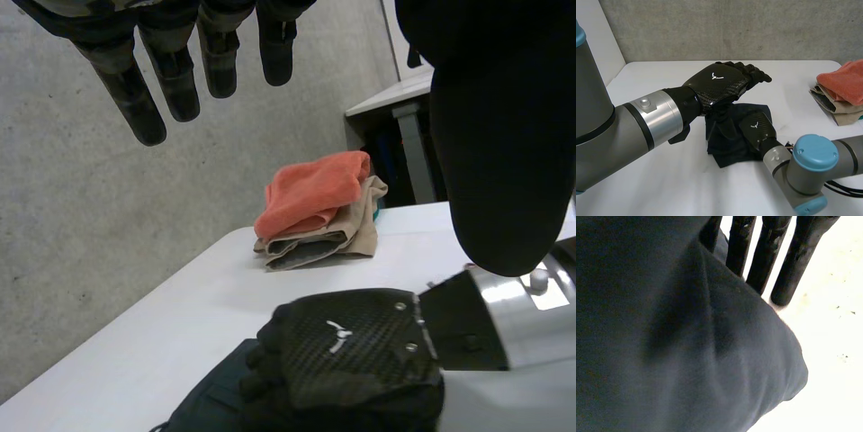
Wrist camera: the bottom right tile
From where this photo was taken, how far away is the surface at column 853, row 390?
56.1 cm

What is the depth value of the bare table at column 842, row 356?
57.8 cm

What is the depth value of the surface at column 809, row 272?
63.2 cm

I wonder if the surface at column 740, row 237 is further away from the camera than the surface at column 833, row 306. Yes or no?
No

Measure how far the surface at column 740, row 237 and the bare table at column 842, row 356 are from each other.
56.5 cm

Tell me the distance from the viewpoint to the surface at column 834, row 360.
58.7 cm

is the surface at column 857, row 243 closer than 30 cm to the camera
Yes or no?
No

